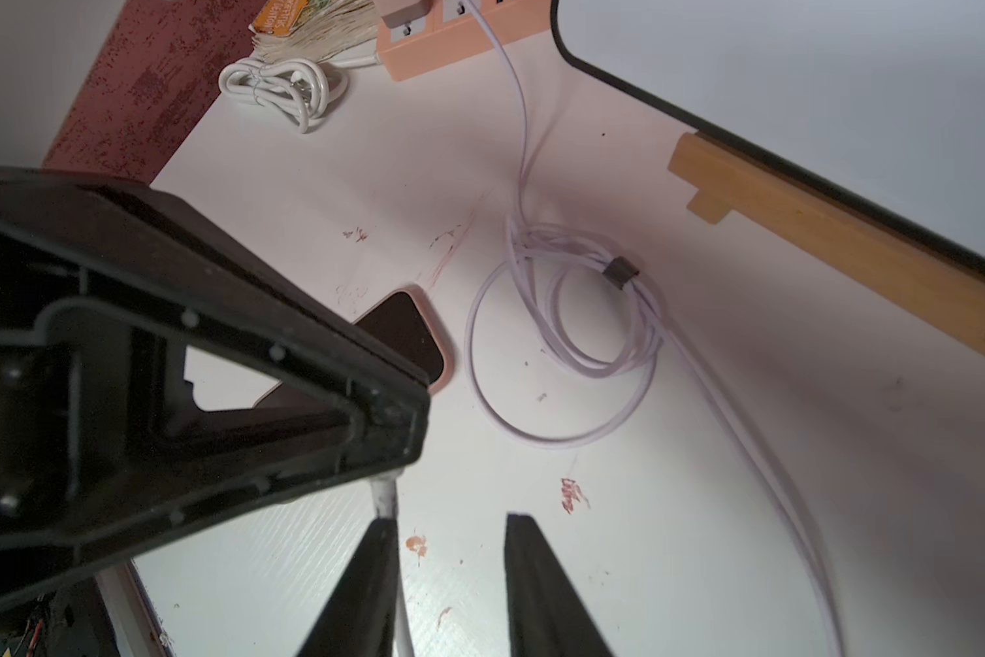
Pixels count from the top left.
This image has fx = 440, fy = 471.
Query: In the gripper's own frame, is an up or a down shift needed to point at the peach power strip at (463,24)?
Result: Up
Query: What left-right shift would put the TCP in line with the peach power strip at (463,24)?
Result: 11 millimetres right
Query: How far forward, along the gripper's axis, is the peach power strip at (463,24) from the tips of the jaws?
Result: Roughly 354 millimetres
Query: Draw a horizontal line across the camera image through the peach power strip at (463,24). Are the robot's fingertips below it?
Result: Yes
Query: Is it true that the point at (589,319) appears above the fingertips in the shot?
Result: Yes
